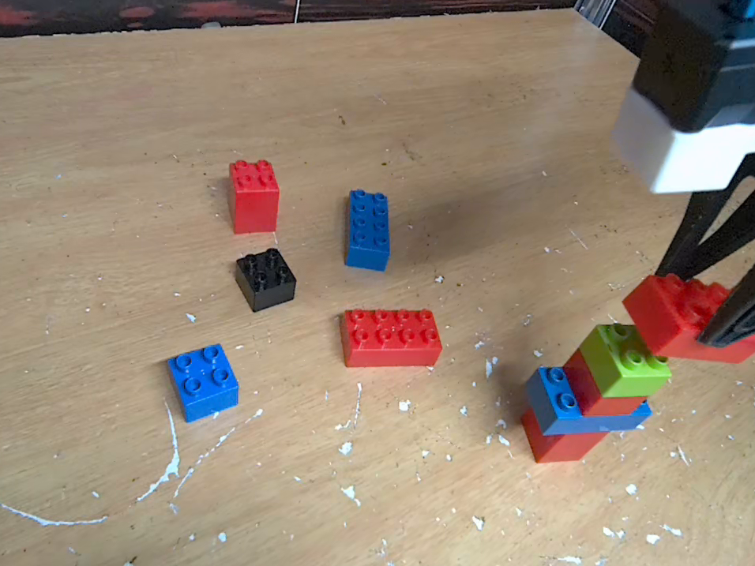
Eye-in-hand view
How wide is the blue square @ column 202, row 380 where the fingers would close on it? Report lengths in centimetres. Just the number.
3.3
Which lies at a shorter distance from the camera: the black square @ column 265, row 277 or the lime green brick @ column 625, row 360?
lime green brick
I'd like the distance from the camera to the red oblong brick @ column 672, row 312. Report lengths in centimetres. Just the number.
23.8
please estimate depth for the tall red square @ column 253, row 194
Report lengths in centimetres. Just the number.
38.1
